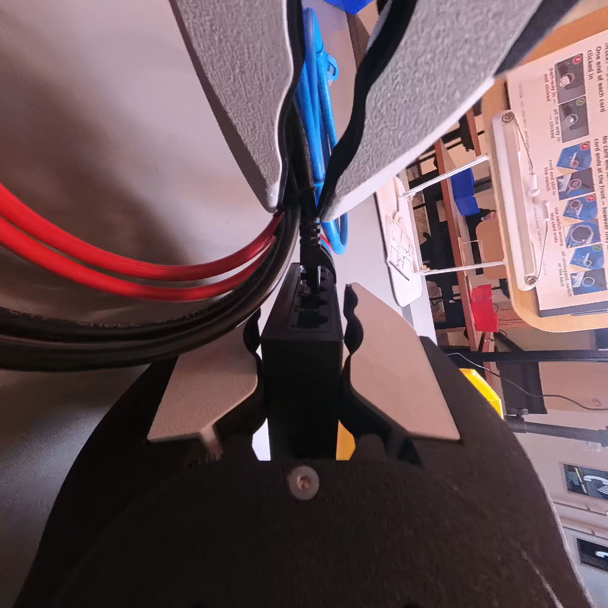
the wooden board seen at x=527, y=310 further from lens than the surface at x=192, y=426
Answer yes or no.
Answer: yes
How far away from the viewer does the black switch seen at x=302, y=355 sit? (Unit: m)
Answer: 0.071 metres or so.
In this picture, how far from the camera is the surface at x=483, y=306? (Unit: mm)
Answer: Maybe 1488 millimetres.
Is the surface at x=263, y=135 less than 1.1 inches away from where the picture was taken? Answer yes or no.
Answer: no
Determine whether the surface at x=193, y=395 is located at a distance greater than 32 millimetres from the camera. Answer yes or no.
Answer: yes
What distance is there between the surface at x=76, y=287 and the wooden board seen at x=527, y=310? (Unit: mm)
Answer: 444 millimetres
